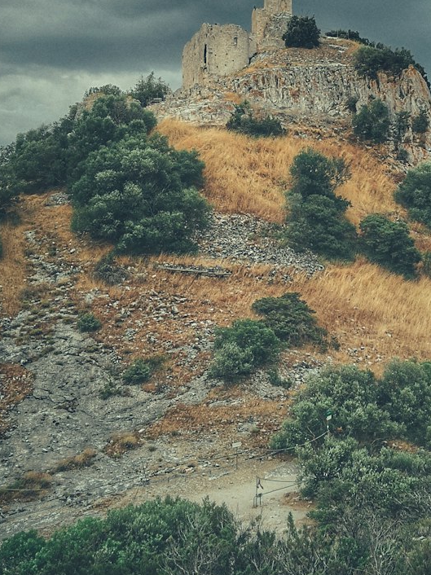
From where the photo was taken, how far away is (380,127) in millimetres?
32448

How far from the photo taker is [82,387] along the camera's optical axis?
59.4 ft

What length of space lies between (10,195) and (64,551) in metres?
19.6

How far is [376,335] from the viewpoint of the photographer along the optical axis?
2171 centimetres

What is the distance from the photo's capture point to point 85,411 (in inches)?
677

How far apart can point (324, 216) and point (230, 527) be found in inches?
720

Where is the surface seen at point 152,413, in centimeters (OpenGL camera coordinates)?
(-167, -342, -1726)

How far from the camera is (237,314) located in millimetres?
21567

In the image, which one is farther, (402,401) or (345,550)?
(402,401)

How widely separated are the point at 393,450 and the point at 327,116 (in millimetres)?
24636

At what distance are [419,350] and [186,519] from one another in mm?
13462

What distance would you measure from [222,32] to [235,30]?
1039mm

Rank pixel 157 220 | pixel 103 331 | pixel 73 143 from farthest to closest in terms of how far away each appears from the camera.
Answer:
1. pixel 73 143
2. pixel 157 220
3. pixel 103 331

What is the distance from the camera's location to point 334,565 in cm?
845

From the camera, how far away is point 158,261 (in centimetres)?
2366

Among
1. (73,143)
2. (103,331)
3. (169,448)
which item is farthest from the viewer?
(73,143)

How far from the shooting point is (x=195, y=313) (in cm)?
2146

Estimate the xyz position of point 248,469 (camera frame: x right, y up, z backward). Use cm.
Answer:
(94, -439, -1493)

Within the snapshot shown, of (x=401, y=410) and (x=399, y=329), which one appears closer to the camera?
(x=401, y=410)

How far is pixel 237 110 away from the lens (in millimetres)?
32281

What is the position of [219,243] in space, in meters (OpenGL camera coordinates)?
(0.24, 2.09, -25.16)

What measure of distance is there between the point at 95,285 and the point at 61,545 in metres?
13.0

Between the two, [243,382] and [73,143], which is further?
[73,143]
